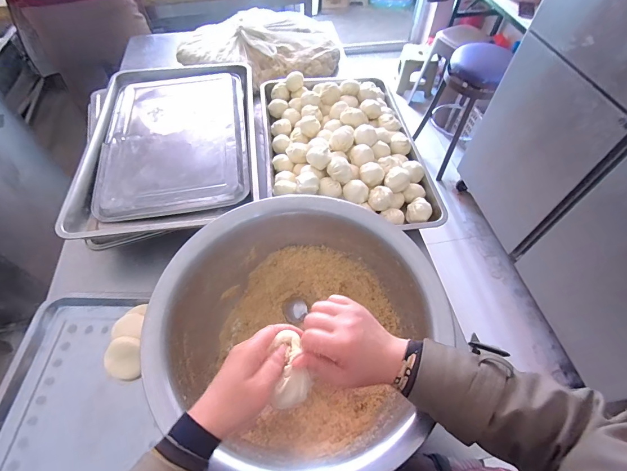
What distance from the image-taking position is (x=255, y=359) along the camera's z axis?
342mm

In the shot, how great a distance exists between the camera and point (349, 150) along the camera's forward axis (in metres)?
0.810

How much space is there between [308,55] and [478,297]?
1245 millimetres

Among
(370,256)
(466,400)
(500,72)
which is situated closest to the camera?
(466,400)

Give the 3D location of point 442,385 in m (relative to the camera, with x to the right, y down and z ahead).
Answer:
(0.133, 0.154, 0.337)

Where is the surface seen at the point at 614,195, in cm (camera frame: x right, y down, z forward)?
(94.1, -12.4, 102.5)

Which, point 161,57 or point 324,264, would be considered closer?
point 324,264

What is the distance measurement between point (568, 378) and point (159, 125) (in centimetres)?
174.7

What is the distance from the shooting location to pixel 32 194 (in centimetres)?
119.3

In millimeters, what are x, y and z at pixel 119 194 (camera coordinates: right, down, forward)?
(-424, -89, 717)

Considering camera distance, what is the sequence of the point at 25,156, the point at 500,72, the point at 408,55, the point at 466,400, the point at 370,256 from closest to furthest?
the point at 466,400, the point at 370,256, the point at 25,156, the point at 500,72, the point at 408,55

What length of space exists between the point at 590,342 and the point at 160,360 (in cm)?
153.0

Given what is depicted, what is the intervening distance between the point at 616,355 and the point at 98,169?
176.7cm

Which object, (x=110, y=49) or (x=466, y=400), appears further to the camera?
(x=110, y=49)

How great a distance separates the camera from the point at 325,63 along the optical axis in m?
1.082

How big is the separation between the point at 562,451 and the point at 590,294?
1.219 meters

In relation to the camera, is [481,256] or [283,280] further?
[481,256]

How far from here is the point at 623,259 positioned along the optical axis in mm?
1073

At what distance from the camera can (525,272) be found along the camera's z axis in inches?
56.22

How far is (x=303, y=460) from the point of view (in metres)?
0.427

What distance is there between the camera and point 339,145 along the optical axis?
804mm

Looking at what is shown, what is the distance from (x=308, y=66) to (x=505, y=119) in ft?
3.004

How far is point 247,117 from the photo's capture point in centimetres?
85.0
